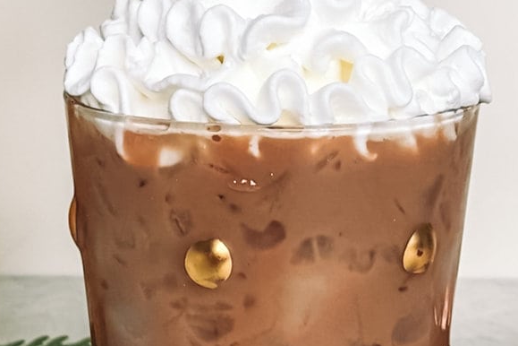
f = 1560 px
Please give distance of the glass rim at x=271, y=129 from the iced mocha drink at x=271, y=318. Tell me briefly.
Estimated: 3.8 centimetres.
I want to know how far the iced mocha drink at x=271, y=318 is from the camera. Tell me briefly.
30.0 centimetres from the camera.
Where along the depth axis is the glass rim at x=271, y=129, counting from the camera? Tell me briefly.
It's 29.0 centimetres away.
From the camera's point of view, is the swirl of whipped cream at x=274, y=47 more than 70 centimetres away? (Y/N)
N
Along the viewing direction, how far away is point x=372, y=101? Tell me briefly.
Somewhere near 29.5 centimetres.
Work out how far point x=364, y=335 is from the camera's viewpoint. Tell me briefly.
Maybe 30.6 centimetres.
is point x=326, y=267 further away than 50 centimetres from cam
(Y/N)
N
